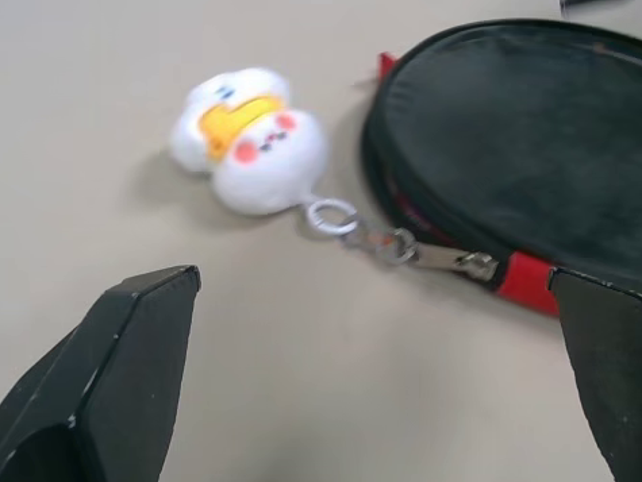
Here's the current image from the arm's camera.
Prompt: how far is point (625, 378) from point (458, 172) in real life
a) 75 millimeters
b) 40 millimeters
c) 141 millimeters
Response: c

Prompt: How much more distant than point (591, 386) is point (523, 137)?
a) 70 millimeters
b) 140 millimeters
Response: b

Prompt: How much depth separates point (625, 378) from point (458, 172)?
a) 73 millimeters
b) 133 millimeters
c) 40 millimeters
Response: b

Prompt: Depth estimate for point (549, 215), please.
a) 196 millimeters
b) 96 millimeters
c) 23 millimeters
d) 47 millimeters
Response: a

